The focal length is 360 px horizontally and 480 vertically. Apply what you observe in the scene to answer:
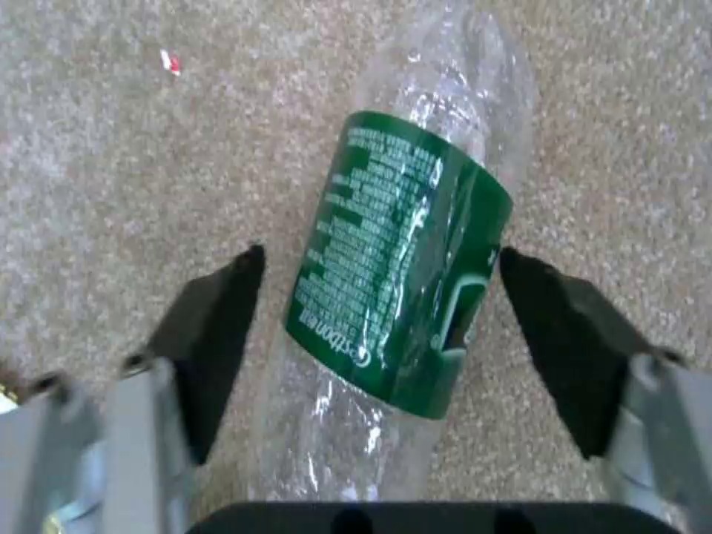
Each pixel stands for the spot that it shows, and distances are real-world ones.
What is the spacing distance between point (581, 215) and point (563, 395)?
84mm

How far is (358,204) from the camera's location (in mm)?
103

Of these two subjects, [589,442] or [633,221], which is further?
[633,221]

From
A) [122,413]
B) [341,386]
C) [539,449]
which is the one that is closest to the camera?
[122,413]

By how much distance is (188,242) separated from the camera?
16.9 centimetres

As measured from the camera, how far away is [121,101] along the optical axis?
18.0 cm

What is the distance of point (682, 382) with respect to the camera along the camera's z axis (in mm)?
68

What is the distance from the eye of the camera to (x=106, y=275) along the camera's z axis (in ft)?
0.56

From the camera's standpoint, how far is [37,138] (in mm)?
181

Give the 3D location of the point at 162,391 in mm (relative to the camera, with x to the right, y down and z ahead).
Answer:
(-38, 18, 70)

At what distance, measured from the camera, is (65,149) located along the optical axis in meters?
0.18

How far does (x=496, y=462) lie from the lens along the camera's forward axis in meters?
0.15

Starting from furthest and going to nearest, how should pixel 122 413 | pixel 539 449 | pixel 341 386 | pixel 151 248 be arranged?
pixel 151 248 → pixel 539 449 → pixel 341 386 → pixel 122 413

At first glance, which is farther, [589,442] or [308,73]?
[308,73]

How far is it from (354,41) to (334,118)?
0.03 m

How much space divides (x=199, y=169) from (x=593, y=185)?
0.18 m

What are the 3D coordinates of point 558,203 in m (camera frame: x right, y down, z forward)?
(0.087, -0.021, 0.155)

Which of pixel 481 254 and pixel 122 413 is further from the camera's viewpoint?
pixel 481 254

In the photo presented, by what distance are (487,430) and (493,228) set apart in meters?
0.07

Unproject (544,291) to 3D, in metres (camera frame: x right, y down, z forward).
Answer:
(0.053, 0.005, 0.102)

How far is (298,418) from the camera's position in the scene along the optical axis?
104 millimetres

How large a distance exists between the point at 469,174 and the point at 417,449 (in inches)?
2.42
